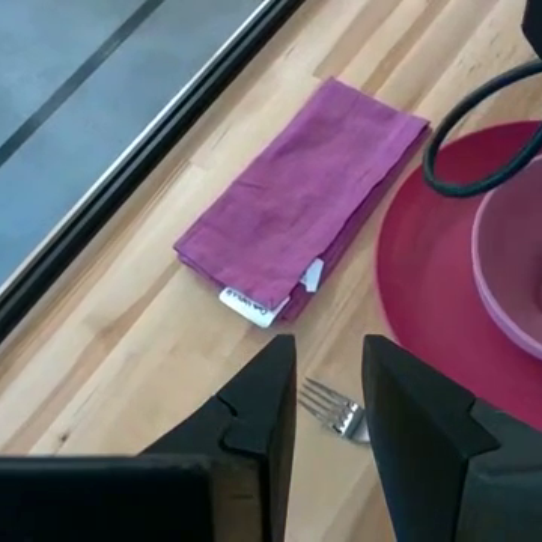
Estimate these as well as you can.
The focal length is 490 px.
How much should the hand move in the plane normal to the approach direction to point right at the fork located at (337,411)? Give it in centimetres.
Right by 2.3 cm, then down by 16.5 cm.
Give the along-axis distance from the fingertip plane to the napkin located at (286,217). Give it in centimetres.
32.3 cm.
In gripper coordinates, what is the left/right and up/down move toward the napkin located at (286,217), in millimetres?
Left by 17 mm, then down by 43 mm.
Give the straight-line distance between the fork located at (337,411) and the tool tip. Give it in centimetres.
26.9 cm.
